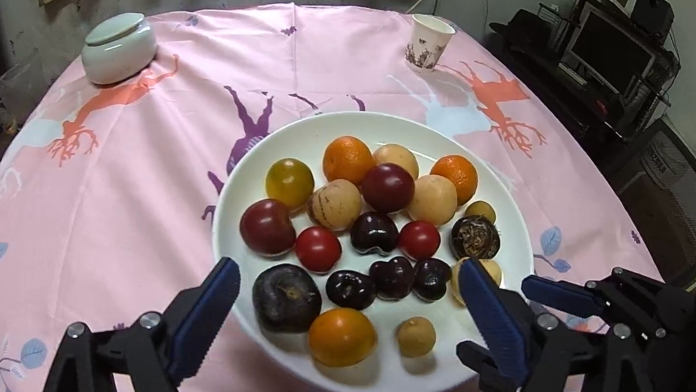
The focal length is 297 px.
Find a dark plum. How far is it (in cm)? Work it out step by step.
Pixel: (351, 289)
Edges: (326, 285), (376, 294)
Size in pixels = √((376 − 326)² + (294 − 285)²) = 51 px
True size ≈ 3.2 cm
Depth = focal length × true size ÷ size in pixels = 297 × 3.2 ÷ 51 = 18.6 cm
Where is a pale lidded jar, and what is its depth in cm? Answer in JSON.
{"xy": [117, 49], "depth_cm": 30.7}
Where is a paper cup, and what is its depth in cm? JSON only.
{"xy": [428, 42], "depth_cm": 40.7}
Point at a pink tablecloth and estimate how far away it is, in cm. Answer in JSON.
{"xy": [107, 181], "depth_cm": 22.7}
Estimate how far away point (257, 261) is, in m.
0.201
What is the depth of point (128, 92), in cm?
32.3
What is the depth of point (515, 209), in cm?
23.9
